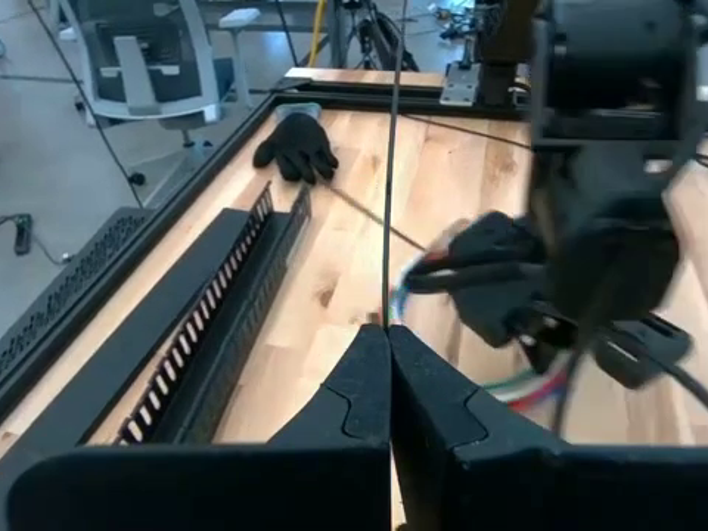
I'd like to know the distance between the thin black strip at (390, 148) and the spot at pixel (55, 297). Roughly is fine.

About 69 centimetres.

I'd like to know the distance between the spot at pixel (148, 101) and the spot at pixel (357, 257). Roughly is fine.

About 149 centimetres.

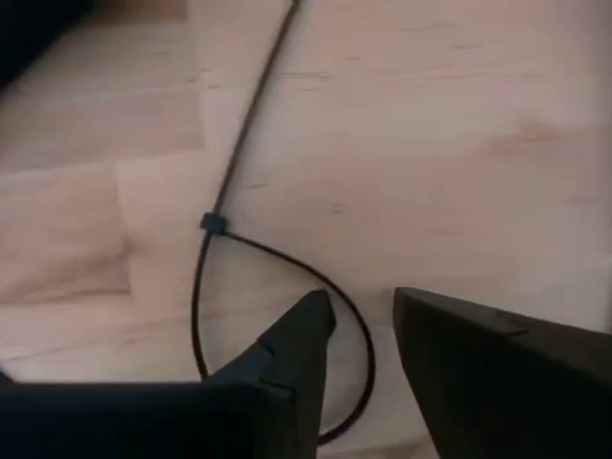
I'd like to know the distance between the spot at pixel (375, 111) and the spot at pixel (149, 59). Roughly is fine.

About 6 centimetres.

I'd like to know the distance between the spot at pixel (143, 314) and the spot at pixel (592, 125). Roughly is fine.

About 13 centimetres.

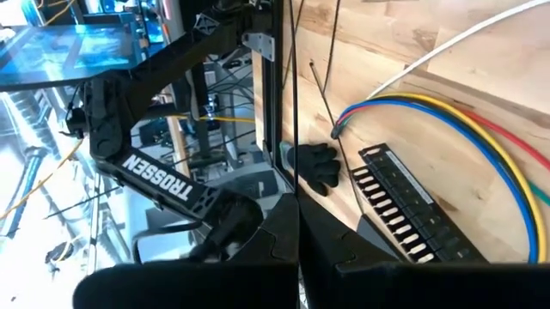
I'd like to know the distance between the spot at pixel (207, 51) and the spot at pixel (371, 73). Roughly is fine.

About 29 centimetres.

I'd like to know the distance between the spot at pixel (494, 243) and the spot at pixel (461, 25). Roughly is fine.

About 23 centimetres.

